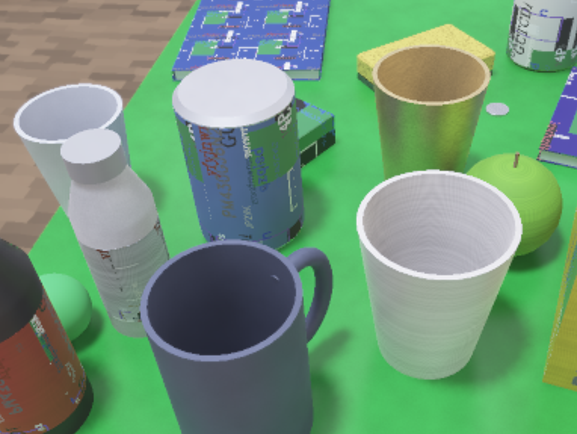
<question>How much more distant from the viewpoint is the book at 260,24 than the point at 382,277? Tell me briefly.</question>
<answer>36.6 cm behind.</answer>
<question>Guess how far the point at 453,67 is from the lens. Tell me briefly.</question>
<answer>46.7 cm or so.</answer>
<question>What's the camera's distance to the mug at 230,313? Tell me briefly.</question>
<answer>About 36.4 cm from the camera.</answer>
